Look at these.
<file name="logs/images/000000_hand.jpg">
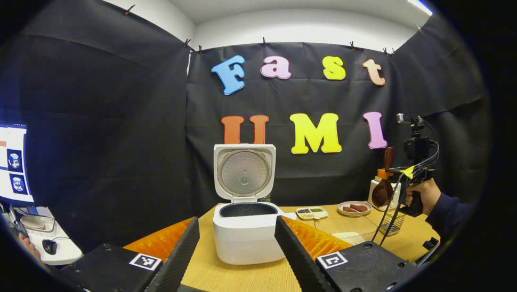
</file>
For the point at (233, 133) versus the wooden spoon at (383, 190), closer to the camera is the wooden spoon at (383, 190).
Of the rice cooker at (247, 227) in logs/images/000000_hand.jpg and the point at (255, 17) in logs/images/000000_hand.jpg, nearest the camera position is the rice cooker at (247, 227) in logs/images/000000_hand.jpg.
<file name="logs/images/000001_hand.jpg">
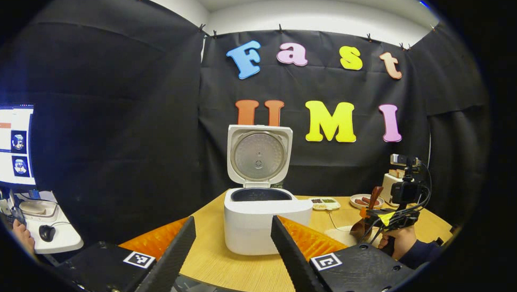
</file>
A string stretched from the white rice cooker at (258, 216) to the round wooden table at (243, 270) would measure 181 mm.
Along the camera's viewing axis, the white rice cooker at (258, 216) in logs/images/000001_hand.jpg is 346 mm out.
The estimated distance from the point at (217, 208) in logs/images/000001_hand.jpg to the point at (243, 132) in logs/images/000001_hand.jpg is 420 mm.
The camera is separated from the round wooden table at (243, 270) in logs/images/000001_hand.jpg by 314 mm.
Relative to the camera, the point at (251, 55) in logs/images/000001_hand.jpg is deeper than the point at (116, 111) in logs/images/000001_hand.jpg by 517 mm.
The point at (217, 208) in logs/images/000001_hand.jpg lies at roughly 707 mm from the camera.
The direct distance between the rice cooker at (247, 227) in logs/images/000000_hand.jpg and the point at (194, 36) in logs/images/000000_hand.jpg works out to 2362 mm.
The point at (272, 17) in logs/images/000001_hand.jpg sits 1099 mm from the camera.
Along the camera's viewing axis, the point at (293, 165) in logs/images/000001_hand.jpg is 1060 mm out.
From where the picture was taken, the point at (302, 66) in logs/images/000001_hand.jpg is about 1059 mm away.
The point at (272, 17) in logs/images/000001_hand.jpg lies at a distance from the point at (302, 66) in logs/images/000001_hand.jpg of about 693 mm.
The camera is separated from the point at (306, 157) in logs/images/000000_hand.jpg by 1091 mm.
